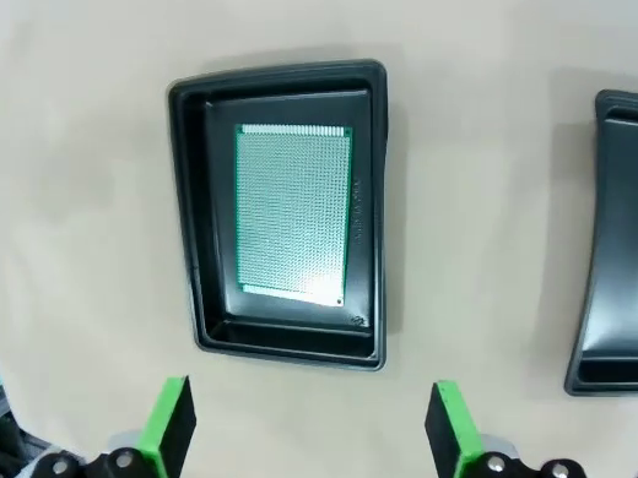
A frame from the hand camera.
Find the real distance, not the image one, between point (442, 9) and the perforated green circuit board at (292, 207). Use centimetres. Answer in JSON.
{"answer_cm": 16.3}
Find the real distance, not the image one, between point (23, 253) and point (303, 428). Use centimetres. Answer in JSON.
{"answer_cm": 32.1}
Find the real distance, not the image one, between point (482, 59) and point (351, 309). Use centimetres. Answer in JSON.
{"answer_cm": 18.6}
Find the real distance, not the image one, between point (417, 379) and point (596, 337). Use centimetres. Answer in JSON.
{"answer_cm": 13.3}
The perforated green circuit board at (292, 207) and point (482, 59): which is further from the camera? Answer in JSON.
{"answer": "perforated green circuit board at (292, 207)"}
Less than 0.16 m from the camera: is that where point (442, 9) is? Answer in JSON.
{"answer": false}
